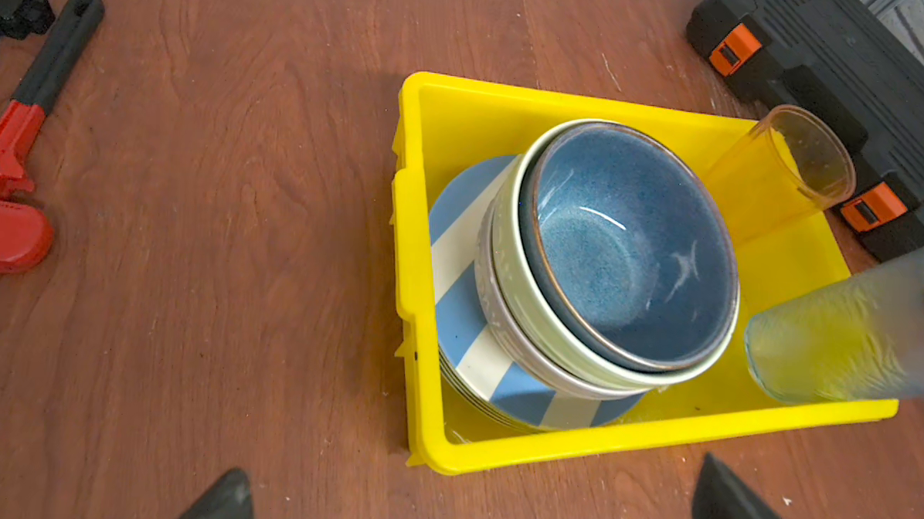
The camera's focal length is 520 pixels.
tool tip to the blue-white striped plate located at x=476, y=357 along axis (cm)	19
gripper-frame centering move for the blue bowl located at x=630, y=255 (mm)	right by 110 / down by 111
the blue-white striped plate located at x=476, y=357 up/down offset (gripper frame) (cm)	down by 15
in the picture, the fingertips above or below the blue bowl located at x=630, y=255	below
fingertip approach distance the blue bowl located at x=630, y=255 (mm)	239
